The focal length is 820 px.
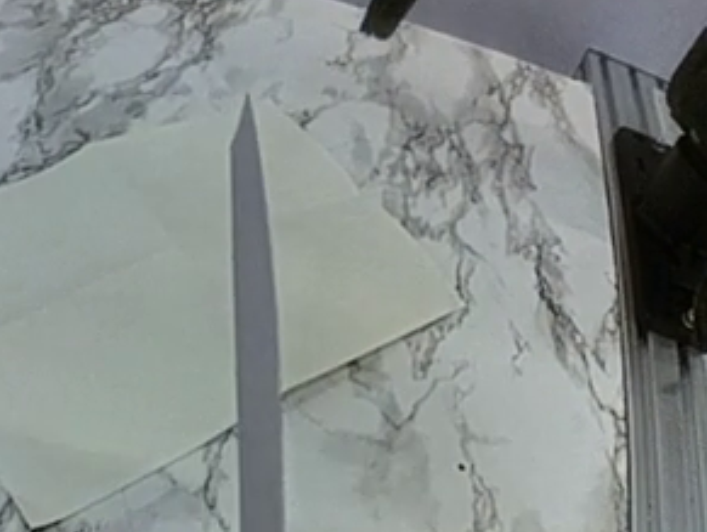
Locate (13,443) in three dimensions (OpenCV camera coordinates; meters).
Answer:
(-0.144, 0.074, 0.322)

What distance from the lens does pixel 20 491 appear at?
1.010 feet

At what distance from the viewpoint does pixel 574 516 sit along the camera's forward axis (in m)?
0.374

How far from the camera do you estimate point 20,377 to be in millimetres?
342

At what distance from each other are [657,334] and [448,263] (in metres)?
0.137

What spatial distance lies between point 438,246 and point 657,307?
0.468 feet

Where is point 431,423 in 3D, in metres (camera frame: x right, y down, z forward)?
(0.038, 0.075, 0.387)

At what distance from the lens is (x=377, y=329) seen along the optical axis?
0.415m

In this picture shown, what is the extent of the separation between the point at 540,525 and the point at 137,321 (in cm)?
21.4

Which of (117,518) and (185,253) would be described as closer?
(117,518)

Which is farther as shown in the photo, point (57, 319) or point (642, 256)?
point (642, 256)

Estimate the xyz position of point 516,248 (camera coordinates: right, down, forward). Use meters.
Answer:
(0.097, -0.011, 0.486)

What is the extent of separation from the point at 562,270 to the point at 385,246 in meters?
0.113

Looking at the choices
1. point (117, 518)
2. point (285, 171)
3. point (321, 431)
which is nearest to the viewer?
point (117, 518)

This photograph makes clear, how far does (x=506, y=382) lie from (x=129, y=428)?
0.629ft

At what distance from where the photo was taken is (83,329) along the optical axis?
36.8 centimetres

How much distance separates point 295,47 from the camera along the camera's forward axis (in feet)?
1.855

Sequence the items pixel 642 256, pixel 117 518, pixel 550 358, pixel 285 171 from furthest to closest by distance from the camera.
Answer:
pixel 642 256, pixel 285 171, pixel 550 358, pixel 117 518

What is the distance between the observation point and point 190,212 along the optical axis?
433 mm

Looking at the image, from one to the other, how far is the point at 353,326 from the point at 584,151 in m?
0.262

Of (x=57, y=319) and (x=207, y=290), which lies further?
(x=207, y=290)

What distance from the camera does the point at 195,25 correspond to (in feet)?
1.817

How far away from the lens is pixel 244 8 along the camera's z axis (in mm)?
585
